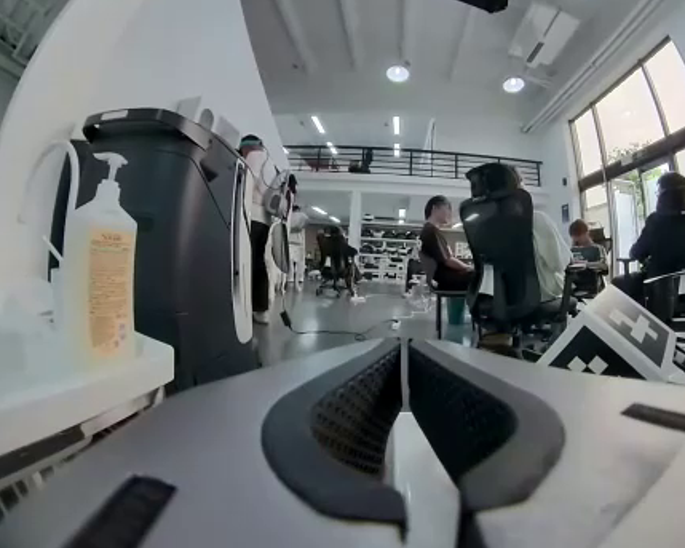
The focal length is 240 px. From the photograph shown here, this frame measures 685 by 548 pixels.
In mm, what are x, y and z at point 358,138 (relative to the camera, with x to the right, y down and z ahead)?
(372, -4471, 7207)

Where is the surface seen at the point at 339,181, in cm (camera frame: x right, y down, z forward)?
(-15.2, -245.2, 619.3)

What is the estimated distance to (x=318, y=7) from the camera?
11.518ft

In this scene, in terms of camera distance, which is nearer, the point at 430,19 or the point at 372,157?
the point at 430,19

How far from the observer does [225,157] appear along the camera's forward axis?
0.80 metres

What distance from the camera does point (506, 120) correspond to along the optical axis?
4.84m

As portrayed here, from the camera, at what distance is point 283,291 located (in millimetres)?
3763

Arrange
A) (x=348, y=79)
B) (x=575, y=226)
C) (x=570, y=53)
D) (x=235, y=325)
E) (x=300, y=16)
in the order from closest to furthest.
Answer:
(x=235, y=325) → (x=575, y=226) → (x=570, y=53) → (x=300, y=16) → (x=348, y=79)

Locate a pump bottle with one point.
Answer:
[96,269]

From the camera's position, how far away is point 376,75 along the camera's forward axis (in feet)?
17.39

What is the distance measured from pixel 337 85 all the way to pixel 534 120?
5.70m

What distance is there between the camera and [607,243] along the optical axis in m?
1.71

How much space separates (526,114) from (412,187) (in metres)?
4.10

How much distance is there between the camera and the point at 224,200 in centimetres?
85.0

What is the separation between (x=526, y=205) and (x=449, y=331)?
157.0cm

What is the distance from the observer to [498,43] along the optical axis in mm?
3107

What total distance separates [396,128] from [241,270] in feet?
23.79

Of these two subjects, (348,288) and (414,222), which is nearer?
(348,288)
